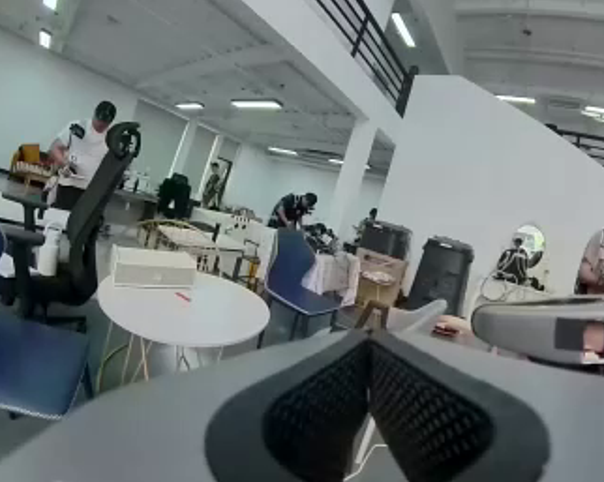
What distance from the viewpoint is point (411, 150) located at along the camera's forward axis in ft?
13.062

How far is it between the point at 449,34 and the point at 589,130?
5.572m

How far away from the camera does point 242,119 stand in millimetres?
5579

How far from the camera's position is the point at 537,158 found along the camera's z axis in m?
2.887

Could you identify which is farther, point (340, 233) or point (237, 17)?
point (340, 233)

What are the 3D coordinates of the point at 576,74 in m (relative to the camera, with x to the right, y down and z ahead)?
(6.452, -3.890, 4.001)

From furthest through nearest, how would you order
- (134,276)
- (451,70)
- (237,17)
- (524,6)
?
(451,70), (524,6), (237,17), (134,276)

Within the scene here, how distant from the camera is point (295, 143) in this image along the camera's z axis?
19.519 feet

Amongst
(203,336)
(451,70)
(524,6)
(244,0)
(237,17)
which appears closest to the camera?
(203,336)

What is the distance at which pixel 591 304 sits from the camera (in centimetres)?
12.1

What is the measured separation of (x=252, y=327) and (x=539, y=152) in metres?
4.163

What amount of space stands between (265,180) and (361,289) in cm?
431.0

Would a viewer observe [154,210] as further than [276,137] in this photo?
No

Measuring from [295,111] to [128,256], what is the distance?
454.5 centimetres

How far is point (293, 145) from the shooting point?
5.963 meters

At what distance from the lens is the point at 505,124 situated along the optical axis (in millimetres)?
3139

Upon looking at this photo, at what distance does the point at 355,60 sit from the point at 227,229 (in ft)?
13.050

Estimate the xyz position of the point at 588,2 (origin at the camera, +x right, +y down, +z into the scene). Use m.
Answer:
(4.853, -4.133, 2.249)

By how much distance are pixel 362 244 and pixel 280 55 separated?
7.918 ft

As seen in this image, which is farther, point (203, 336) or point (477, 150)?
point (477, 150)

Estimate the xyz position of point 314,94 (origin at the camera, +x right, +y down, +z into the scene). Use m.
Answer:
(0.115, -2.157, 3.874)

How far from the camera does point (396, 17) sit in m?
4.322

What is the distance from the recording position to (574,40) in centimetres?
316.2
